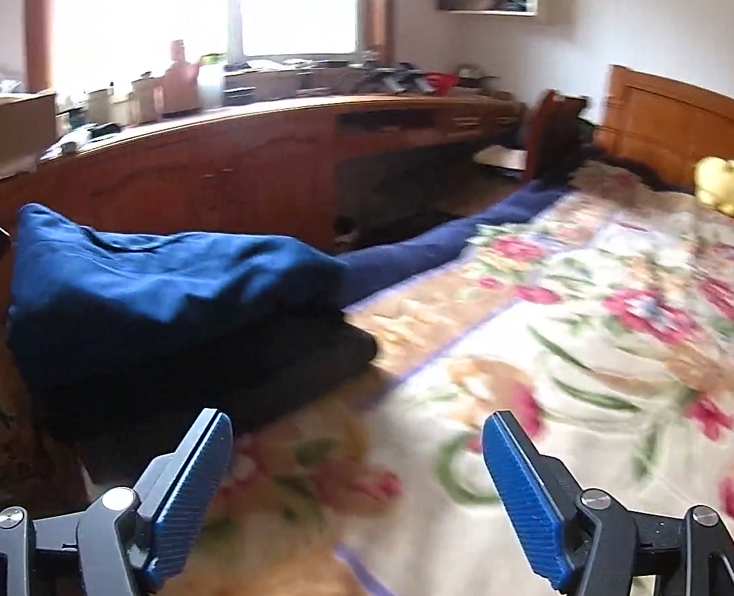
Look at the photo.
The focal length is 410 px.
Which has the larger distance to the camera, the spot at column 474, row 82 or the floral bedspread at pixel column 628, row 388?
spot at column 474, row 82
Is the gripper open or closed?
It's open.
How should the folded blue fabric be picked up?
Grip it firmly through its layers and lift slowly so that it doesn't unfold.
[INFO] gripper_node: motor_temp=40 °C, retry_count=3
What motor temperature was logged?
40 °C
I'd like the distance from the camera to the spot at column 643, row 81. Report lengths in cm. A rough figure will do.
114
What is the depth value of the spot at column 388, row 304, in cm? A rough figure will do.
50
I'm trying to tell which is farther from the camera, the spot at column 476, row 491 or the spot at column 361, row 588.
spot at column 476, row 491
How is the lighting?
Bright daylight from the window overexposes the glass and leaves the area under the desk dark.
